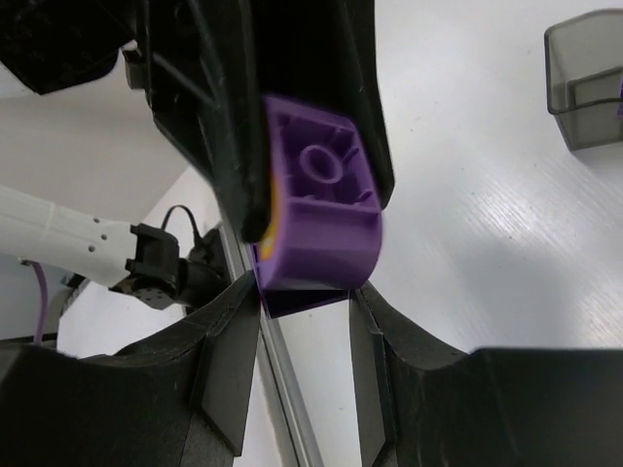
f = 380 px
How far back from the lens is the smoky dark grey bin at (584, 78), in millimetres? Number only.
324

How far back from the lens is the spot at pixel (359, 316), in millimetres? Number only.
102

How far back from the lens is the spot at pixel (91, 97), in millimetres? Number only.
589

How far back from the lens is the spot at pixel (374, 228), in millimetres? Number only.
105

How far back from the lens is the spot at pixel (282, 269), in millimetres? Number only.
96

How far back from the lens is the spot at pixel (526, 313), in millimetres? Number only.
294

